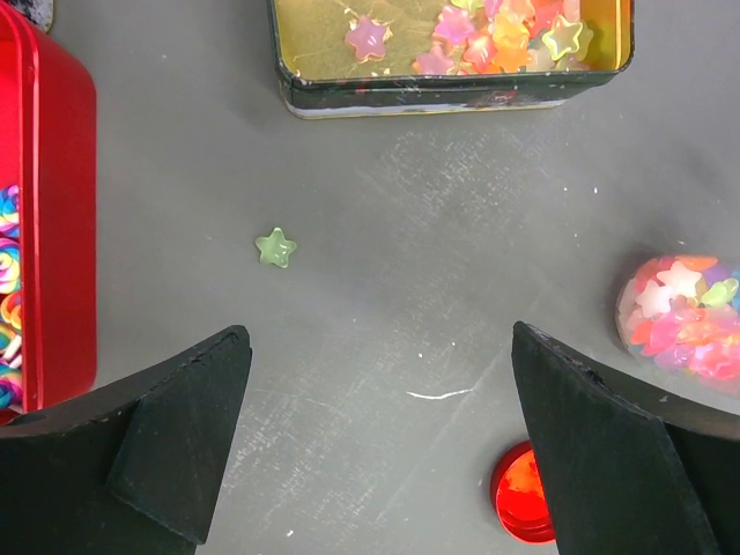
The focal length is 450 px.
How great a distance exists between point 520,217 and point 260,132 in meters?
0.16

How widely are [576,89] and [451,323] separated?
14.3 centimetres

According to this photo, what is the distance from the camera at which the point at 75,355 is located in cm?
21.9

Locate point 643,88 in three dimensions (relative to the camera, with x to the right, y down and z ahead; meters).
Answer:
(0.167, -0.118, 0.279)

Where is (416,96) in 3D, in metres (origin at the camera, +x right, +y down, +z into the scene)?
(0.020, -0.089, 0.220)

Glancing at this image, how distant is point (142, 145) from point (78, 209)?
4.6 cm

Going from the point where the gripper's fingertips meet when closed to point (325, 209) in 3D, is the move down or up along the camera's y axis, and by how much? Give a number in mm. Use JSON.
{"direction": "up", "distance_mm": 57}

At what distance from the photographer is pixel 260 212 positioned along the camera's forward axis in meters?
0.25

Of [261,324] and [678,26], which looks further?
[678,26]

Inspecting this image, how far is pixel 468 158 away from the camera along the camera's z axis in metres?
0.26

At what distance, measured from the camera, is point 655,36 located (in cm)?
27.7

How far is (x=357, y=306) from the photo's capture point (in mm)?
260

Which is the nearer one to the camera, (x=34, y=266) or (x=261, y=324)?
(x=34, y=266)

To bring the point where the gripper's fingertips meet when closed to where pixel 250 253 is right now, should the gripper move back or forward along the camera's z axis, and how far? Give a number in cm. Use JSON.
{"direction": "forward", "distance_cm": 9.8}

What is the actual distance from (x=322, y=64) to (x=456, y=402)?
0.21 metres

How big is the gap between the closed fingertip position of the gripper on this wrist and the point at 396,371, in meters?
0.12

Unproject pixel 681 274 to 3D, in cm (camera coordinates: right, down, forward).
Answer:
(17.6, -0.2, 25.7)

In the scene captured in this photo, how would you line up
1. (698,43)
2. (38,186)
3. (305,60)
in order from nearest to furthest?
1. (38,186)
2. (305,60)
3. (698,43)

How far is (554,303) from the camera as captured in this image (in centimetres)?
28.2

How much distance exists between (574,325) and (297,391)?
176mm

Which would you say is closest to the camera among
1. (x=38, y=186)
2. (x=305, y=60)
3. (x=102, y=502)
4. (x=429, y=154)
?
(x=102, y=502)

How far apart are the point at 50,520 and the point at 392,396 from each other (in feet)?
0.71

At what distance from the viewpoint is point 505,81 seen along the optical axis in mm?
213

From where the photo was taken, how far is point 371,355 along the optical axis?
0.26m

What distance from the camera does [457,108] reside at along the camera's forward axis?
0.25 m

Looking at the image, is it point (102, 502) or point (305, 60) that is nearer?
point (102, 502)

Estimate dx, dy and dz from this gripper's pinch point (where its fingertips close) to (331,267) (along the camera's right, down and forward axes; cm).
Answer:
(-2.6, -2.5, 10.6)
